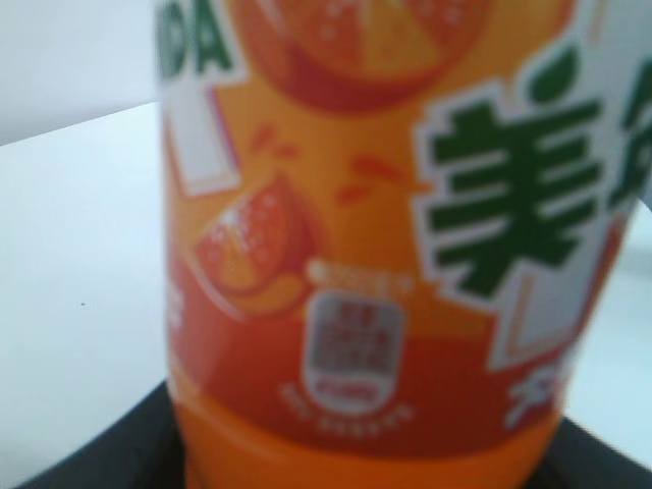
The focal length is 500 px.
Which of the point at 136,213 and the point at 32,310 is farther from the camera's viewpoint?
the point at 136,213

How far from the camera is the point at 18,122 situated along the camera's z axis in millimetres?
503

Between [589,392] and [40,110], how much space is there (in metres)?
0.538

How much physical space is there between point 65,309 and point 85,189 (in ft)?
0.452

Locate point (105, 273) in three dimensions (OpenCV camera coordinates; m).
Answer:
(-0.136, 0.026, 0.307)

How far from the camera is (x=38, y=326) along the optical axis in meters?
0.262

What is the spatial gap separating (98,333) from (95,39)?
398mm

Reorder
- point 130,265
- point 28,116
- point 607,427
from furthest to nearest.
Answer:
point 28,116, point 130,265, point 607,427

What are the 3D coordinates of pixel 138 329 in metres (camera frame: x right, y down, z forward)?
(-0.104, 0.054, 0.274)

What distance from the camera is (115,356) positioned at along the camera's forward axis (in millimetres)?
255

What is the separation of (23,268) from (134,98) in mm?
339

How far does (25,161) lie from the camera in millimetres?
401

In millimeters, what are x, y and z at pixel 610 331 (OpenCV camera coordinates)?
(153, 55, 274)

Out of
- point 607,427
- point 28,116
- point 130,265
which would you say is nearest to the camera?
point 607,427

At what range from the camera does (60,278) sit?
0.295 metres

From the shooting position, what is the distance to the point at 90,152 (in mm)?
438

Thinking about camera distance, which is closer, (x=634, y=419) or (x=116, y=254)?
(x=634, y=419)

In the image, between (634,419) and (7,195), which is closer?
(634,419)

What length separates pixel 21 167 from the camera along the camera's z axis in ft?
1.288

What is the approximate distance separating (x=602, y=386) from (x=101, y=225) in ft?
1.041

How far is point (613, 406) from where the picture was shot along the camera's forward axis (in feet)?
0.754

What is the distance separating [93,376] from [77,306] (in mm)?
52

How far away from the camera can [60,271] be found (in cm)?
30.0
